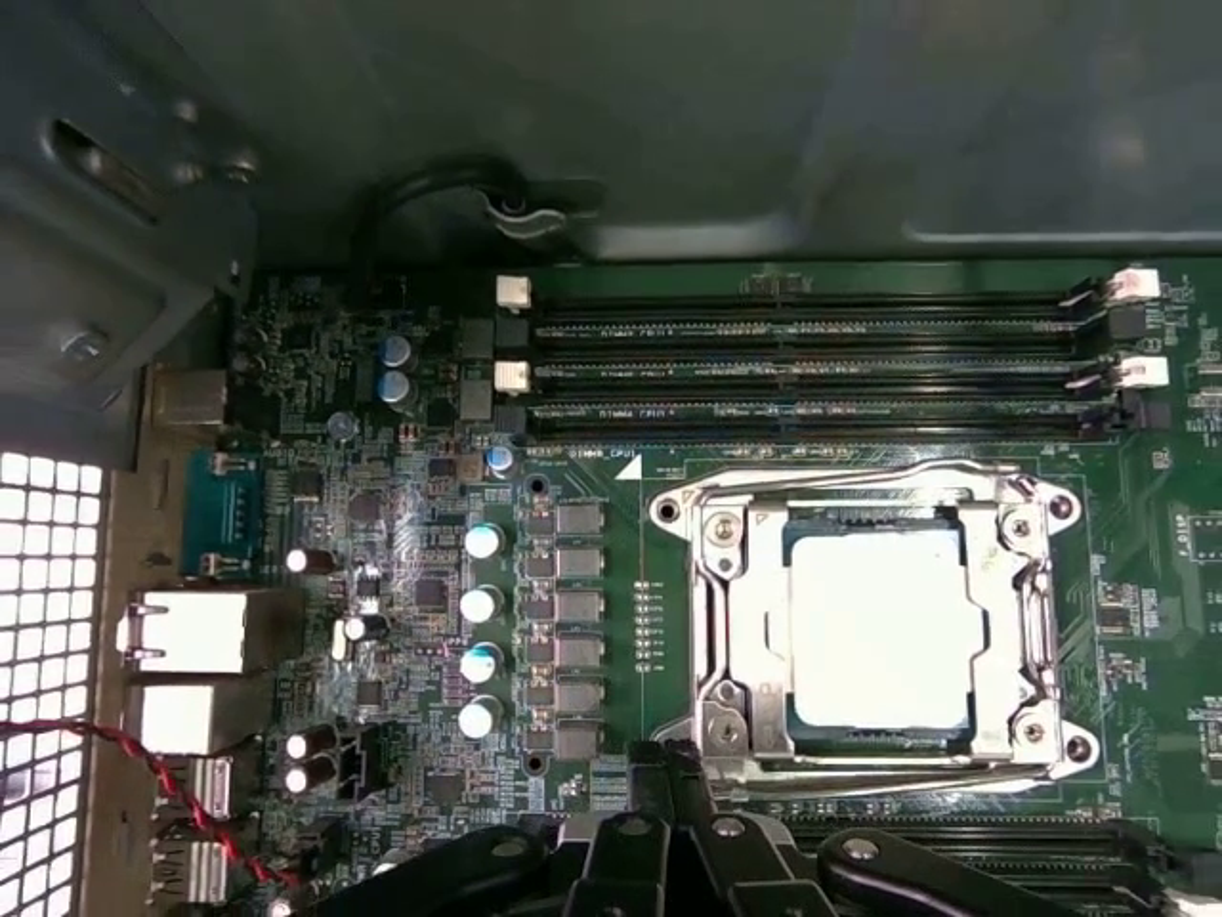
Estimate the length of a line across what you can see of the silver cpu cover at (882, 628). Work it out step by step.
Real size ~ 8.3 cm
Edges: (694, 635), (1055, 622)
Size in the image = sqrt((1055 - 694)**2 + (635 - 622)**2) = 361 px
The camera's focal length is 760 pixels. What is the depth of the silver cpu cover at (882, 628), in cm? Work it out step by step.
Distance from the camera = focal length * real size / size in the image = 760 * 8.3 / 361 = 17.5 cm
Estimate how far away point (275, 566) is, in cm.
18.7
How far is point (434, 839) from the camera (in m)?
0.178
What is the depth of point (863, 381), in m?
0.184
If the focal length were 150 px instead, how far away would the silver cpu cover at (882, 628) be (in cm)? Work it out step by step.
Distance from the camera = focal length * real size / size in the image = 150 * 8.3 / 361 = 3.4 cm
